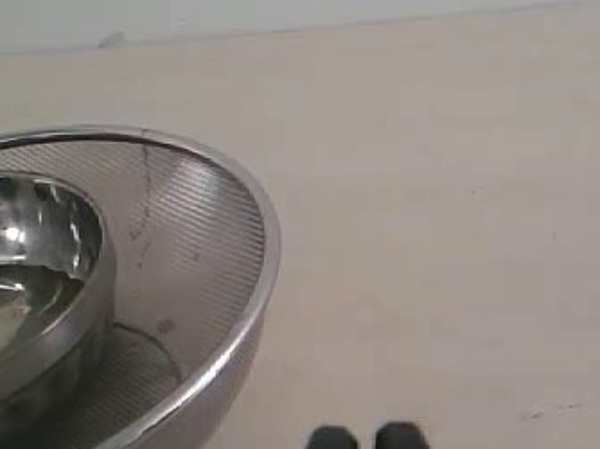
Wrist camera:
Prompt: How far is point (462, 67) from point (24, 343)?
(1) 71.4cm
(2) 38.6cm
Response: 2

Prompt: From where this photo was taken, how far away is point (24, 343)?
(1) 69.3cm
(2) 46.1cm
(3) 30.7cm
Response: 3

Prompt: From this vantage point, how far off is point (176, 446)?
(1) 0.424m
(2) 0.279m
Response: 2

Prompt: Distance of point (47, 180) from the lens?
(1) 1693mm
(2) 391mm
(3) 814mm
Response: 2

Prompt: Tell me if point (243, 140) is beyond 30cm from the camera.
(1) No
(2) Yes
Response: 2

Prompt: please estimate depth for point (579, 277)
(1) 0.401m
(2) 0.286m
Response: 1

